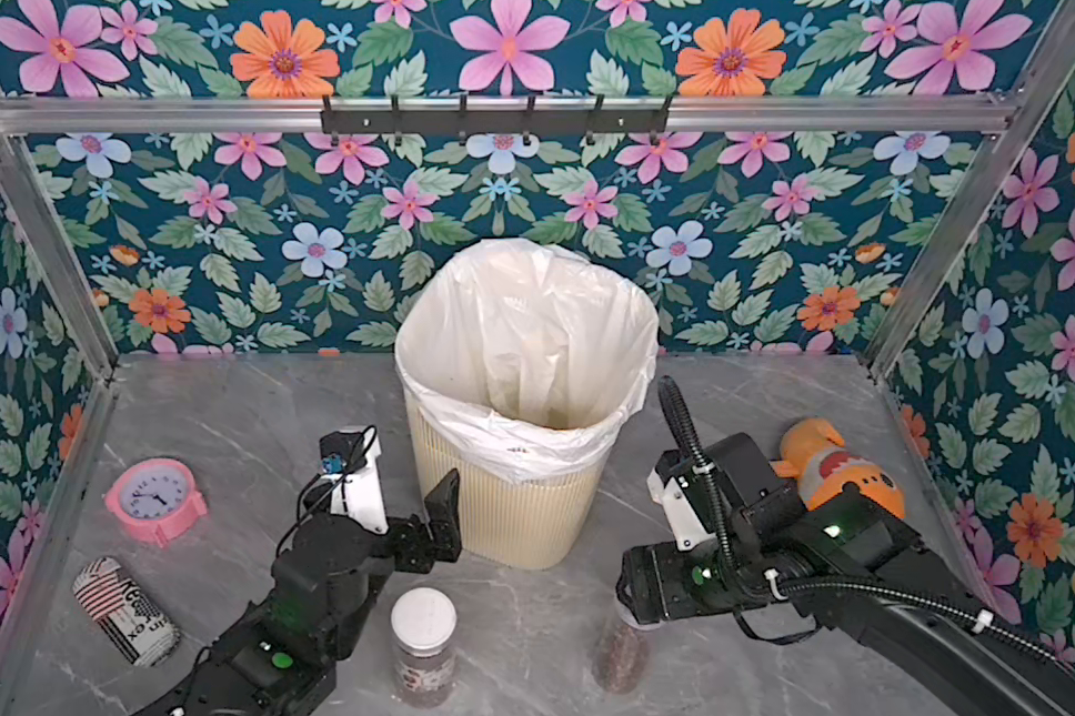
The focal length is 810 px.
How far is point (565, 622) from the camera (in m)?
0.964
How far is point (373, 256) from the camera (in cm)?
112.7
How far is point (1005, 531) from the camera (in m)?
1.011
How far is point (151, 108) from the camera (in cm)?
95.5
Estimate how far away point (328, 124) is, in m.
0.936
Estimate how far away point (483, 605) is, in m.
0.973
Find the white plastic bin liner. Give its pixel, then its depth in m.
(538, 356), 0.987 m
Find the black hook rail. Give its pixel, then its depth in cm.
(395, 120), 93.8 cm
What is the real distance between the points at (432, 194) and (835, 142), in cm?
49.9
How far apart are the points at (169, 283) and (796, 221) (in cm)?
87.1
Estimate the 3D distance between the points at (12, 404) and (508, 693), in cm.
71.8
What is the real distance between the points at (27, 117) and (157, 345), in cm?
39.0
